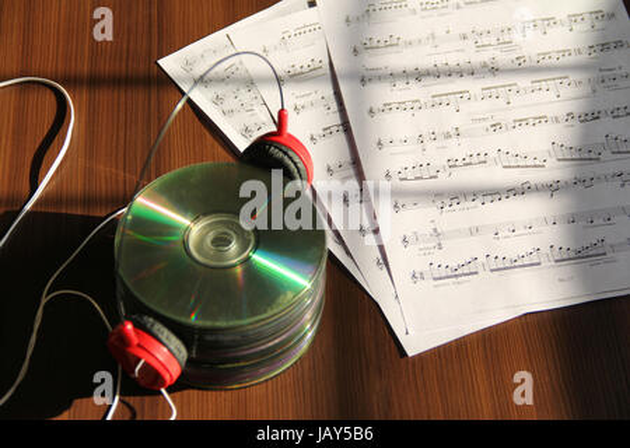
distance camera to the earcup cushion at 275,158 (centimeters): 55.6
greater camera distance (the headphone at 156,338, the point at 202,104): point at 202,104
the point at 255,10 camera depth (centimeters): 70.4
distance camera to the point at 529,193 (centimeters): 64.1
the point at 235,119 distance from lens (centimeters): 65.9
